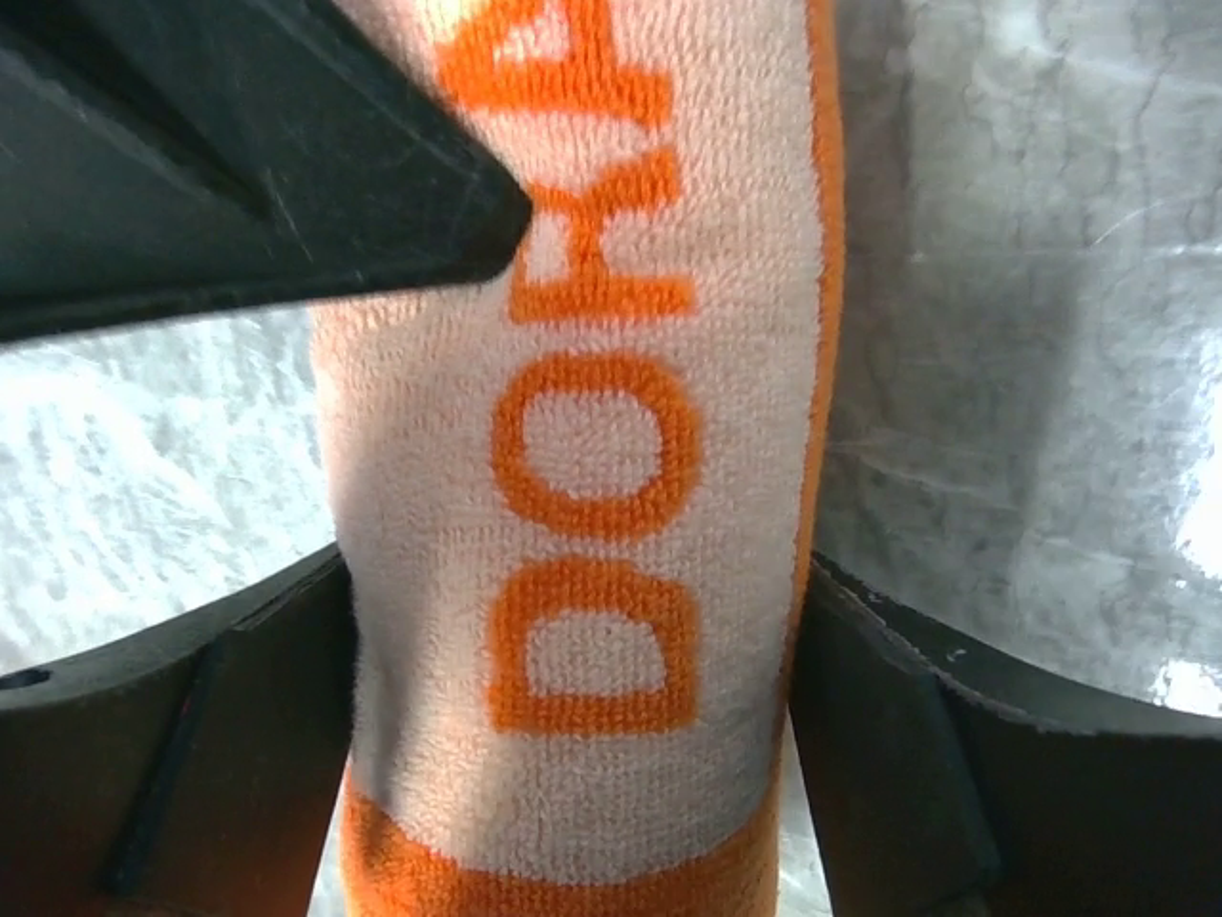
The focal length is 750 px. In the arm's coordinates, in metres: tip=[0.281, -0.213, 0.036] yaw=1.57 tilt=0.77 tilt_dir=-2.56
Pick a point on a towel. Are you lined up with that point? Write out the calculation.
Towel: pixel (575, 444)
Where the gripper would land if it went straight down: (578, 552)
Offset right in the picture ≈ 0.026 m
Offset up in the picture ≈ 0.034 m
Picture right, in the arm's axes = (cos(yaw), sin(yaw)) = (cos(1.57), sin(1.57)) = (0.001, 1.000)
Picture up, in the arm's axes = (-sin(yaw), cos(yaw)) = (-1.000, 0.001)
Move = offset right × picture right + offset up × picture up = 0.026 × (0.001, 1.000) + 0.034 × (-1.000, 0.001) = (-0.034, 0.026) m
New position = tip + move = (0.281, -0.213) + (-0.034, 0.026) = (0.247, -0.187) m
Distance to move = √((-0.034)² + 0.026²) = 0.043 m
Lined up (within 0.02 m)? 0.043 ≥ 0.02, so no
